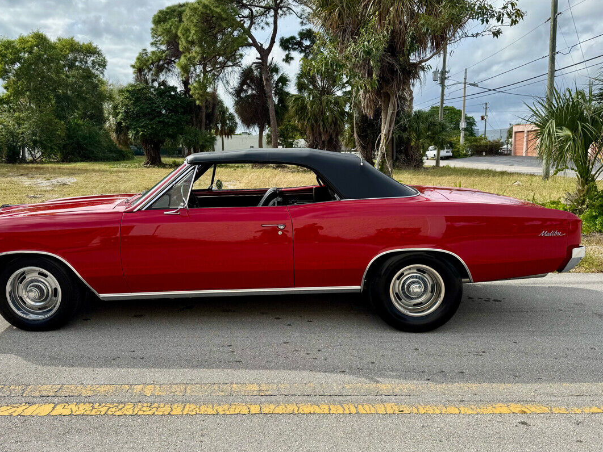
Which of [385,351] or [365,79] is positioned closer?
[385,351]

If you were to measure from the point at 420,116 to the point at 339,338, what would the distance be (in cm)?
2430

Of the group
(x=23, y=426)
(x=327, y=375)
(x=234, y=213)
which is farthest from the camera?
(x=234, y=213)

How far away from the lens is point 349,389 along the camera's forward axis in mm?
3257

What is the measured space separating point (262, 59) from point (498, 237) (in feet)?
98.3

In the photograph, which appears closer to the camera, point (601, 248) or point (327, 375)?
point (327, 375)

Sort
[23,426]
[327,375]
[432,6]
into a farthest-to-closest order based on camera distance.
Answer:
[432,6]
[327,375]
[23,426]

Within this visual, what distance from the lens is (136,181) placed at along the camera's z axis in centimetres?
2146

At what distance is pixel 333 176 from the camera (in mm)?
4341

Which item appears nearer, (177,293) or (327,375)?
(327,375)

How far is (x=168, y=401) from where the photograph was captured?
308 centimetres

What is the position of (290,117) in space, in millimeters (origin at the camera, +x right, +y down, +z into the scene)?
(-671, -6286, 29828)

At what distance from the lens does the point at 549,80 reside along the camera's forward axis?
19490 mm

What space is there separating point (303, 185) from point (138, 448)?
337 cm

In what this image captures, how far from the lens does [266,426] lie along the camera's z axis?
2.82 m

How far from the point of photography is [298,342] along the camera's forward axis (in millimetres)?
4012

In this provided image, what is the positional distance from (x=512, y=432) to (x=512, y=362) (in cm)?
97

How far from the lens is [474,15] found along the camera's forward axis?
1189cm

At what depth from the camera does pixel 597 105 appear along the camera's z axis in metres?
8.54

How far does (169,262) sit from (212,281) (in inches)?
14.7

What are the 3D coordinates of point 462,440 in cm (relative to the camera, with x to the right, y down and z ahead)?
(83, 111, 272)

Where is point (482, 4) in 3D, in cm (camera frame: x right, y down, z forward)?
(410, -501, 1181)

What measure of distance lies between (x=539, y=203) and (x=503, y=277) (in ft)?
21.5
